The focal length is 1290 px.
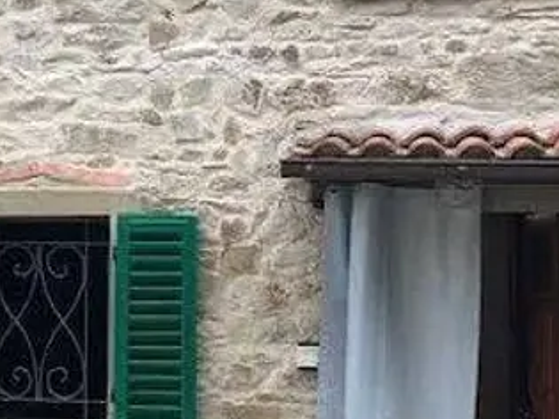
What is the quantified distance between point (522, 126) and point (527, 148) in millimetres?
562

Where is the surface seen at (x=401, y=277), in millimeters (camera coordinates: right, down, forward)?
(505, 282, 5404)

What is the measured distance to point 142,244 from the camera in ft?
18.7

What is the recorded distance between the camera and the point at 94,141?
5.84 metres

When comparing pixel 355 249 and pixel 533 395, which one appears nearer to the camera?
pixel 355 249

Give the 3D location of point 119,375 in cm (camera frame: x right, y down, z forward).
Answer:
(-70, 73, 568)

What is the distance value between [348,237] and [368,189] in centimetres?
22

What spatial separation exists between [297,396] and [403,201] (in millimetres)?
1009

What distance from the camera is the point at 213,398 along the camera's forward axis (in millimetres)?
5750

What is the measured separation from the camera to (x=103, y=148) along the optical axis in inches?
230

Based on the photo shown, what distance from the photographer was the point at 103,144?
5.83 m

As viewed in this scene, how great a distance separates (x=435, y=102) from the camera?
5.72 meters

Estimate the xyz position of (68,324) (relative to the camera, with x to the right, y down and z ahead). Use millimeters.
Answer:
(-967, 525, 5914)

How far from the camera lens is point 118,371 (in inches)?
224

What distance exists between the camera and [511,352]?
317 inches

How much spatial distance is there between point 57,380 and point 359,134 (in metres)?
1.79

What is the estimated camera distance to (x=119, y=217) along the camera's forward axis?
18.8 ft

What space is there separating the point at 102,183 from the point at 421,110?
146cm

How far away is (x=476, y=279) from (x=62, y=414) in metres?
2.01

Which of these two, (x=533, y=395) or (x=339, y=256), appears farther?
(x=533, y=395)
